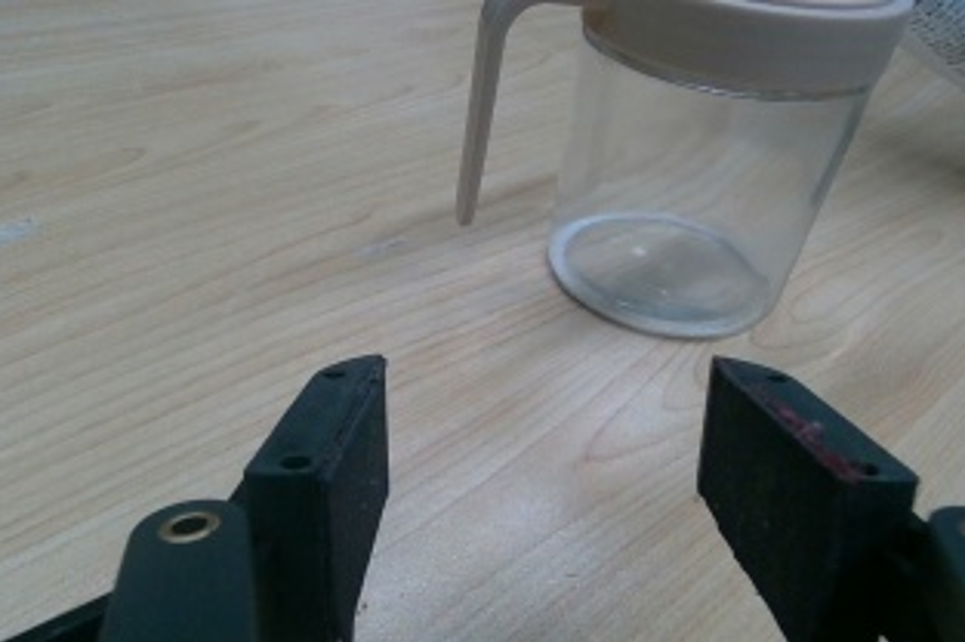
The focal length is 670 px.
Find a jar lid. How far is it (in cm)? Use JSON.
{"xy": [769, 47], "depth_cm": 14.5}
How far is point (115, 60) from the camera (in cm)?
33.3
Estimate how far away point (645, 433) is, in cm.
17.6
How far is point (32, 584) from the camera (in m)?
0.134
